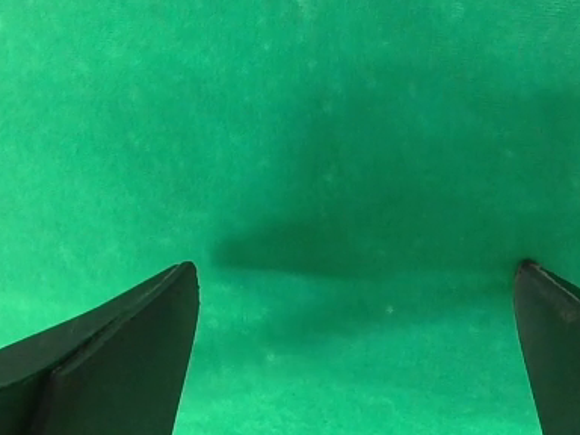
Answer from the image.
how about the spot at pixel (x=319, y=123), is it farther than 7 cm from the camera yes
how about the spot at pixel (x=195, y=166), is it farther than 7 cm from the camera yes
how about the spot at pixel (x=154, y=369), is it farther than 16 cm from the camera no
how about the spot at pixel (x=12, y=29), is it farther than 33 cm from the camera no
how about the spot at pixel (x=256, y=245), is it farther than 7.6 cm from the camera yes
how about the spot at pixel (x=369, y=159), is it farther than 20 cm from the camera no
